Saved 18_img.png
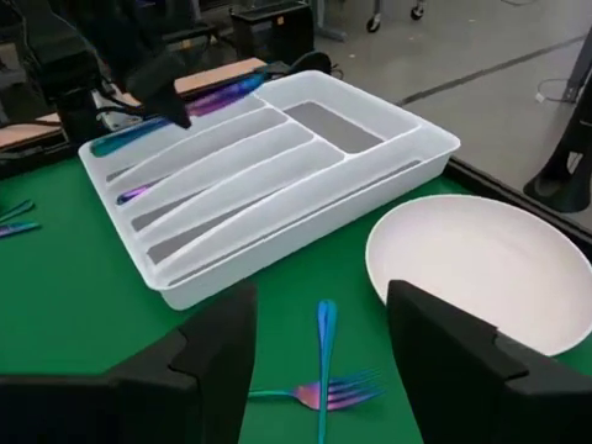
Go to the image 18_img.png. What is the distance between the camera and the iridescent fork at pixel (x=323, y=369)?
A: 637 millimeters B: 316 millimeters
B
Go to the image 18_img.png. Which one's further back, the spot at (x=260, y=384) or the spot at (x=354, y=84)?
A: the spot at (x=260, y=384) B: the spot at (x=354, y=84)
B
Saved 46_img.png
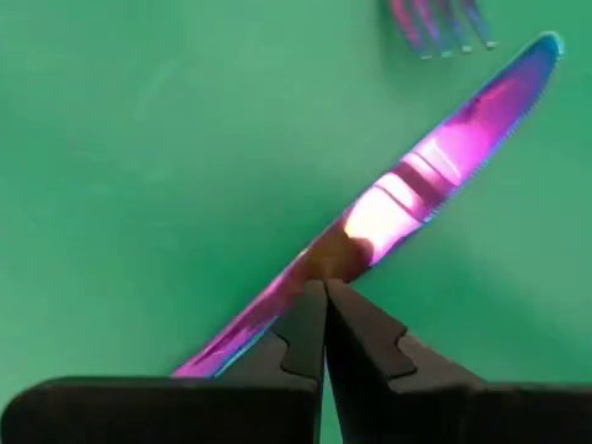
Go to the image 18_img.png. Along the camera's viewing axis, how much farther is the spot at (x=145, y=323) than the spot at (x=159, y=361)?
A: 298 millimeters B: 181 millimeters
A
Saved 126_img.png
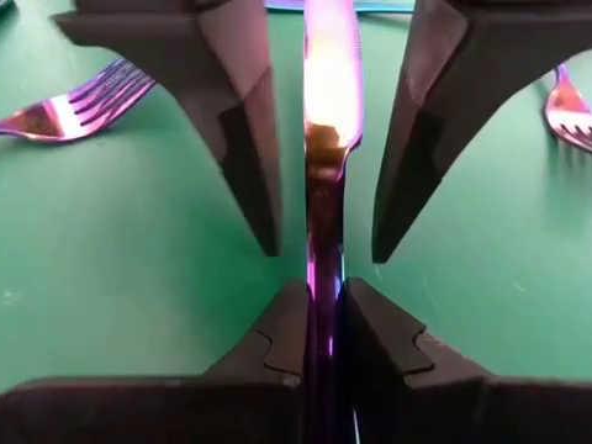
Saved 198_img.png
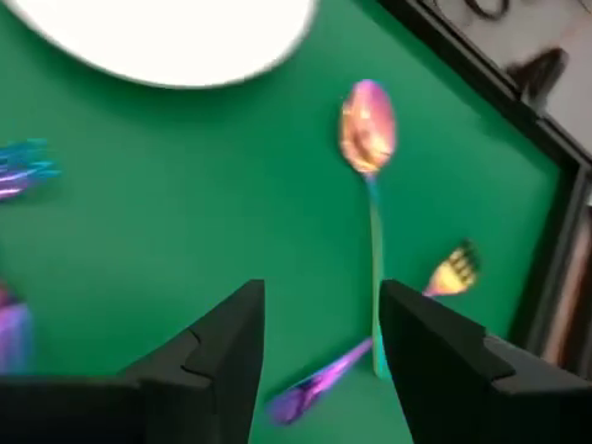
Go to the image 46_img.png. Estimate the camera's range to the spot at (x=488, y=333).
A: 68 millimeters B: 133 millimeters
B
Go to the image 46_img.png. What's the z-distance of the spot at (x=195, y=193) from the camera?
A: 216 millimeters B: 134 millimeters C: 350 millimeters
B
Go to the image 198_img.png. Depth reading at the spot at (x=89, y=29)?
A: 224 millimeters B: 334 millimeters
A
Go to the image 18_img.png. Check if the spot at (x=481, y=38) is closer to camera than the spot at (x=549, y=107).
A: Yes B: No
B
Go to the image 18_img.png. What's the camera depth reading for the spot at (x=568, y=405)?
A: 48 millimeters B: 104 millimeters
A
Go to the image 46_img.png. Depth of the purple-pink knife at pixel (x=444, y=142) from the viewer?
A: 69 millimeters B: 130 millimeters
B
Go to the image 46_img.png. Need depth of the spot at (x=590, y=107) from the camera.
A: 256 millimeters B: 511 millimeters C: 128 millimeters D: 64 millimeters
C
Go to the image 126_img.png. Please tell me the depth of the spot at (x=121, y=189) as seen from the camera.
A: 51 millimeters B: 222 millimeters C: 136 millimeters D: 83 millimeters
C
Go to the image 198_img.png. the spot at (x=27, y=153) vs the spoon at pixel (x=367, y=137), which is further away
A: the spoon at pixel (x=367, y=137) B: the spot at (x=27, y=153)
A
